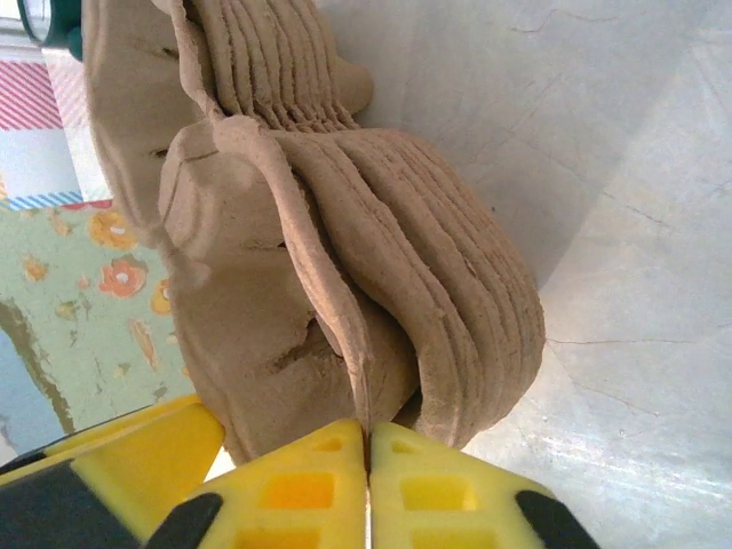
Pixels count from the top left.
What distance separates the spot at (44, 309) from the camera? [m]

It's 0.311 m away.

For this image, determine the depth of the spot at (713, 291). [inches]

It's roughly 4.9 in from the lens.

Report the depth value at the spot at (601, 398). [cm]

The camera is 15.6 cm from the spot at (601, 398).

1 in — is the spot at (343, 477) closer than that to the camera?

no

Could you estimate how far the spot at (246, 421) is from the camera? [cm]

Looks like 15.4 cm.

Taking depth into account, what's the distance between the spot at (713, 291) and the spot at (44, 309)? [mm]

It's about 371 mm.

